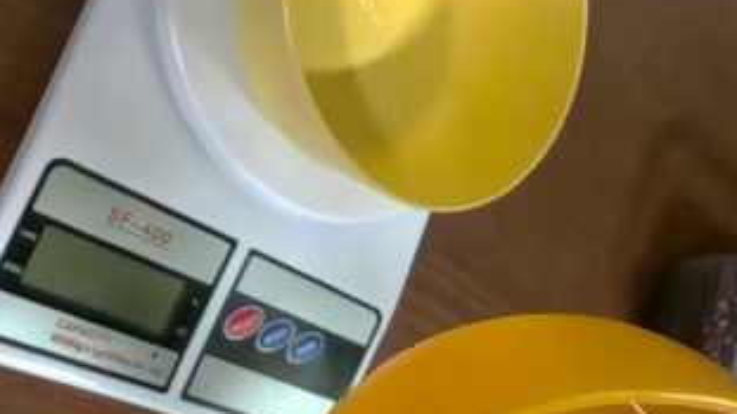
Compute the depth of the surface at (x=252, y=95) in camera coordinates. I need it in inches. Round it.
9 inches

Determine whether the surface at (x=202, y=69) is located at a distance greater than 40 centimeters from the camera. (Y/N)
N

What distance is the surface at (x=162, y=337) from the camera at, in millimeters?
243 millimeters

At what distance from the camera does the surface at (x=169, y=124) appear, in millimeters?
233 millimeters

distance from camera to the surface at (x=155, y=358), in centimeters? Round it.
24 centimeters

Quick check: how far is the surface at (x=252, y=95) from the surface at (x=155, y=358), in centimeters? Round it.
9 centimeters

